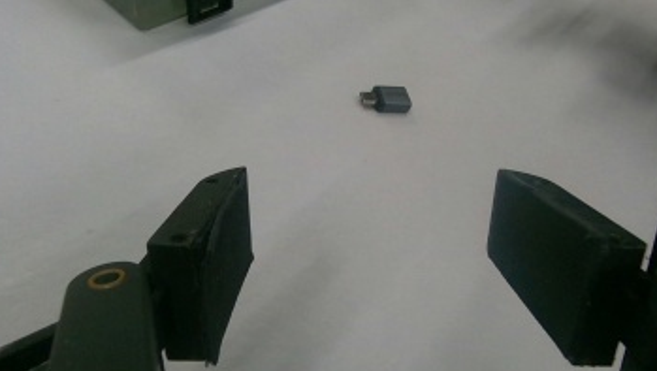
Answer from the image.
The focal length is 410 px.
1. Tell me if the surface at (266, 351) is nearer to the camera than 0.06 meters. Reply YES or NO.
NO
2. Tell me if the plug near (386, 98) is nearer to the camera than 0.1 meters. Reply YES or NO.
NO
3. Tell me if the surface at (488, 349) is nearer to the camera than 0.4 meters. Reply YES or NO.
YES
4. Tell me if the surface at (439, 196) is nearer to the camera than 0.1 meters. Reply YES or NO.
NO
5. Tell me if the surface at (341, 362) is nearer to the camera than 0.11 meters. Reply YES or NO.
NO
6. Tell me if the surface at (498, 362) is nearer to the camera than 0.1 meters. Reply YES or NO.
NO
